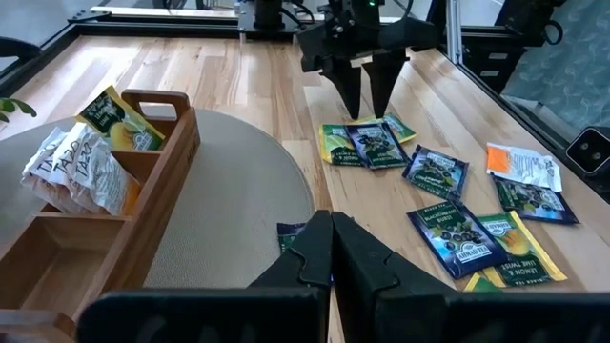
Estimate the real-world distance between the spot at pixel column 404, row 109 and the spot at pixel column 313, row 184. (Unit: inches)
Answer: approx. 8.7 inches
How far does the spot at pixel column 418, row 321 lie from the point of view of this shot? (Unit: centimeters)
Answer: approx. 4.4 centimeters
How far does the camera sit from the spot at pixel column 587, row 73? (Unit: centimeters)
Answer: approx. 180.3 centimeters
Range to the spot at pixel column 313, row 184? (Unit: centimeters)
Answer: approx. 33.5 centimeters
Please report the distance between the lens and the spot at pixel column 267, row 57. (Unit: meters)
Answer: approx. 0.569 meters
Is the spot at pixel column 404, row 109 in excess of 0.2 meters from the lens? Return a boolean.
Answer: true
